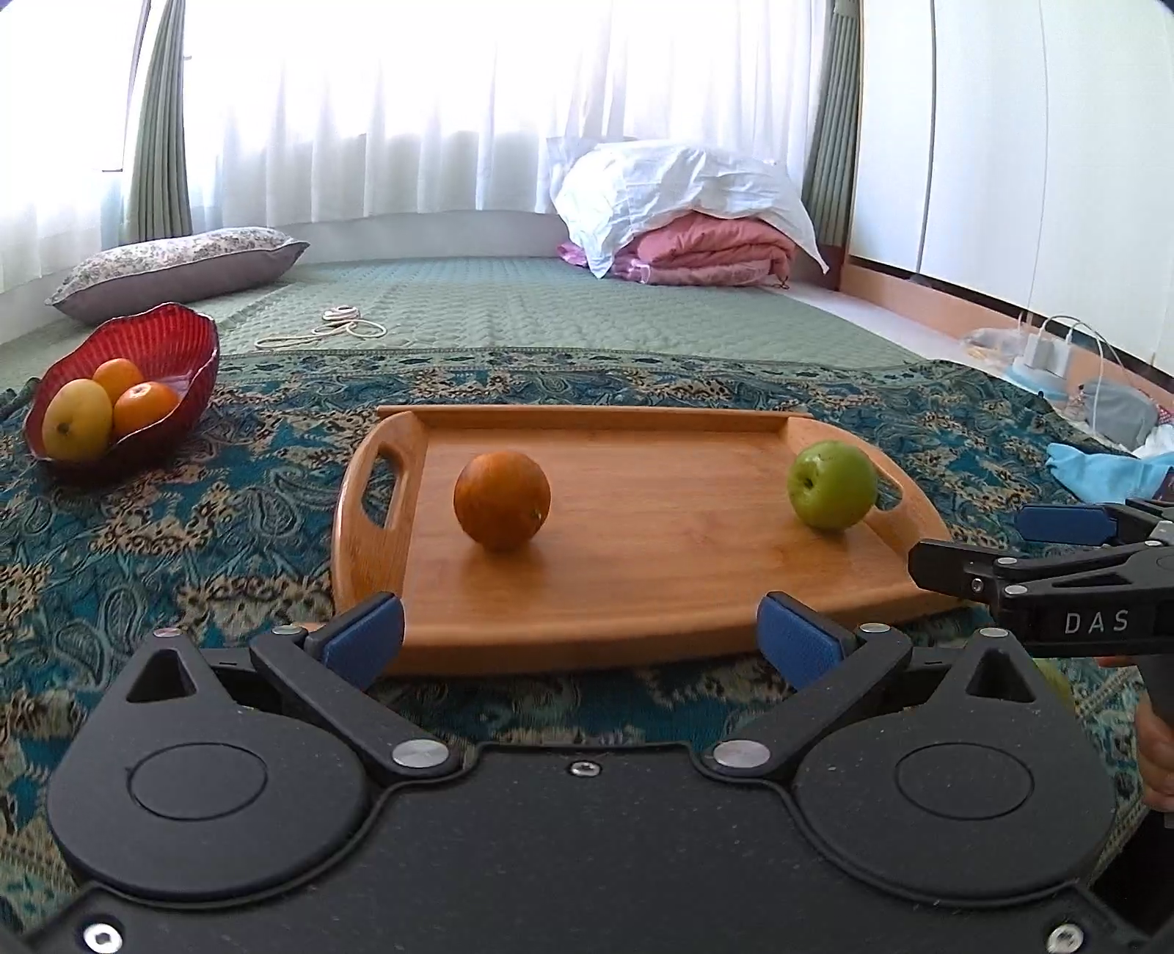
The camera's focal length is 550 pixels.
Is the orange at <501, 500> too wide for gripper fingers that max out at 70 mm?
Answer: No.
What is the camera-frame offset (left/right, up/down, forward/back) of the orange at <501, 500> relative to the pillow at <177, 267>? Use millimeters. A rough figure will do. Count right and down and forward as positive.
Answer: 888, 462, -666
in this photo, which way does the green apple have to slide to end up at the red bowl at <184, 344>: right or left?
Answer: left
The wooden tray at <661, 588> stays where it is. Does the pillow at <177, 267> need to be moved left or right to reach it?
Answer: right
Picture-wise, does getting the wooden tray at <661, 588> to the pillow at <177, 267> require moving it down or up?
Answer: up
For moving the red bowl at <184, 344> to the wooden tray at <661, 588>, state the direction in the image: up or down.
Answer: down
